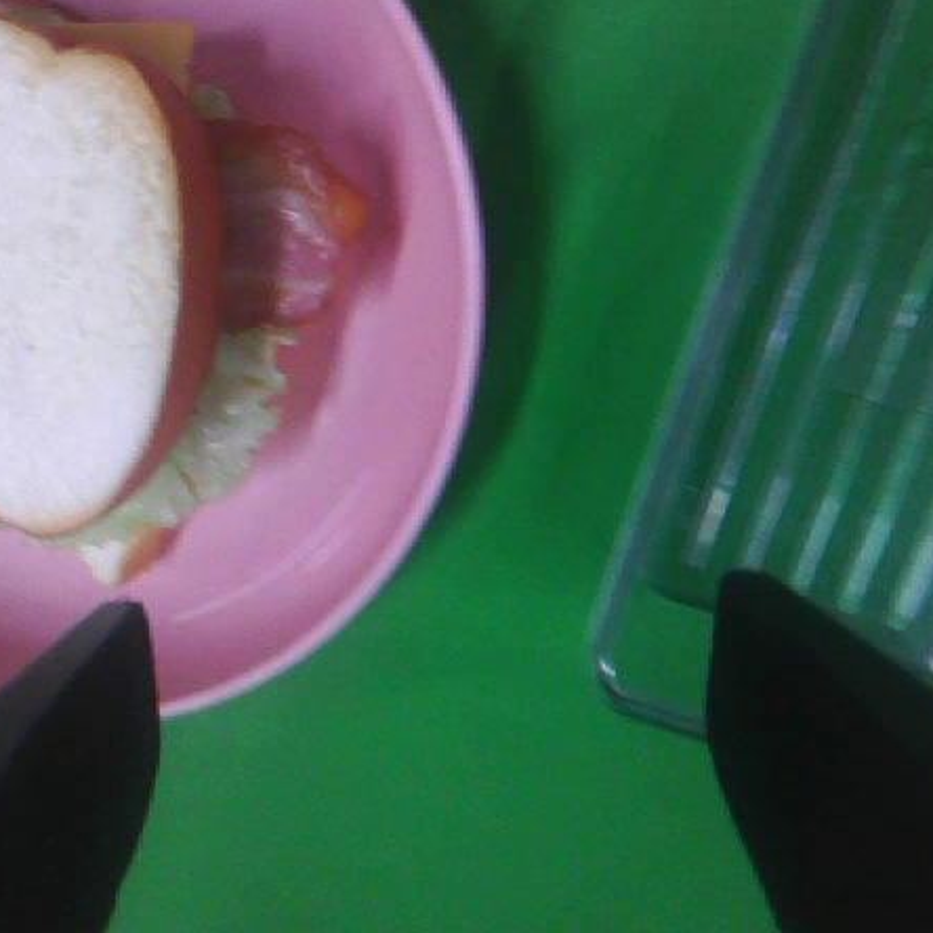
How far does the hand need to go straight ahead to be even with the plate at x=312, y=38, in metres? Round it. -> 0.14 metres from the fingertips.
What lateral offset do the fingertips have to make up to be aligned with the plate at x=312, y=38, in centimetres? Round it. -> About 2 centimetres left, I think.
